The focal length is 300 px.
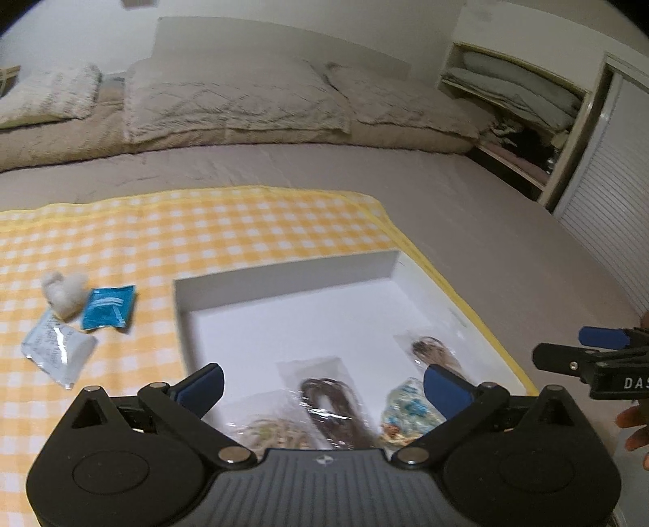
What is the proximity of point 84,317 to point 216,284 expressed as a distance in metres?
0.170

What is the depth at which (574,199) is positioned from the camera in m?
0.916

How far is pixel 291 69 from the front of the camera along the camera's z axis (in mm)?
852

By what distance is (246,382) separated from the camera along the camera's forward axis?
0.281m

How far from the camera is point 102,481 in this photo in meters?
0.041

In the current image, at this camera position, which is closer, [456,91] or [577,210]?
[577,210]

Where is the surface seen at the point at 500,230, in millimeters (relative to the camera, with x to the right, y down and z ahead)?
(496, -182, 733)

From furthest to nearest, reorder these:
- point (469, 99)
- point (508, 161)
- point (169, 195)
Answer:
point (469, 99)
point (508, 161)
point (169, 195)

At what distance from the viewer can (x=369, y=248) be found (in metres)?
0.515

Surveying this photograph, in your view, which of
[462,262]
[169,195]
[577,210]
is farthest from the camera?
[577,210]

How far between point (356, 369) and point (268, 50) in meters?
1.218

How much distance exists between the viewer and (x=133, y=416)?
7.8cm

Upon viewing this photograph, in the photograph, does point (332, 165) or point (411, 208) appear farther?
point (332, 165)

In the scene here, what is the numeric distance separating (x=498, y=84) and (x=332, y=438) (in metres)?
1.553

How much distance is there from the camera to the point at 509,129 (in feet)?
3.879

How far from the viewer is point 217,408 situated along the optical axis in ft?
0.832

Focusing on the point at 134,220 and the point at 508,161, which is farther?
the point at 508,161

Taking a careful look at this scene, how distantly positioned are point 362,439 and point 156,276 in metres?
0.315

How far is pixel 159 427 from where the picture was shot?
7.3 cm

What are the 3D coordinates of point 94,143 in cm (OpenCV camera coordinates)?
(-58.8, -38.9, 53.3)

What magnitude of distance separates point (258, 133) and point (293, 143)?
0.398 feet

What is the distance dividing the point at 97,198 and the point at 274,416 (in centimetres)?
53.5

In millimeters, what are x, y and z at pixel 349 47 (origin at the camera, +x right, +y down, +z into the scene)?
(114, -1097, 998)
